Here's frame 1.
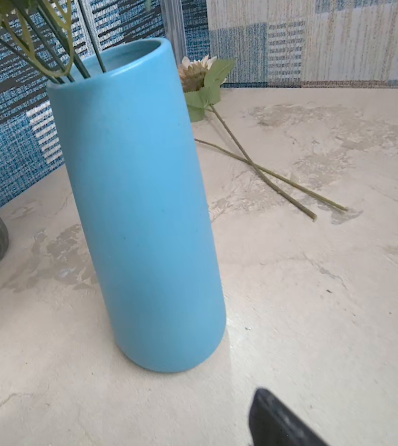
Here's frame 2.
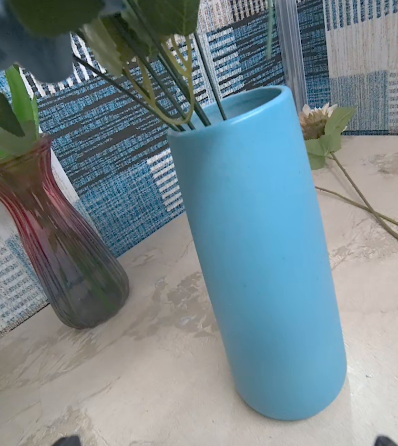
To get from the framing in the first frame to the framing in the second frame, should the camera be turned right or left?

Left

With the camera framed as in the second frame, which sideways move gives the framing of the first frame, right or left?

Right

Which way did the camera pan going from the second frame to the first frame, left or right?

Right

